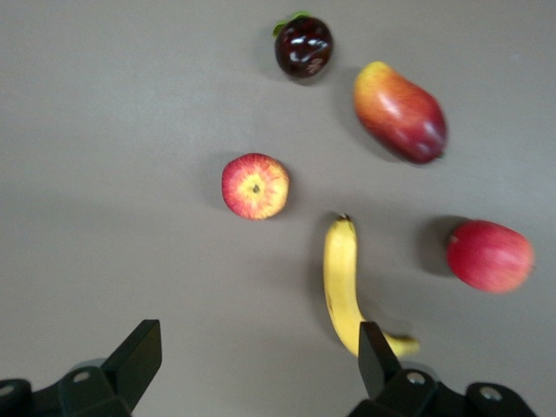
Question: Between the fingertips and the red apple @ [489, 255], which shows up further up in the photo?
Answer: the red apple @ [489, 255]

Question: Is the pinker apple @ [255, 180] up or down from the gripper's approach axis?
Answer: up

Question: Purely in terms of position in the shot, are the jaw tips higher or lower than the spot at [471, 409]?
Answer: higher

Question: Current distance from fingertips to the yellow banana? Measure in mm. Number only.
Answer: 228

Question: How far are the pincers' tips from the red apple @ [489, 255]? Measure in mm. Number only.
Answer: 281

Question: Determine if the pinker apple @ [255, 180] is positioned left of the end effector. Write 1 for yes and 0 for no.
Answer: 1

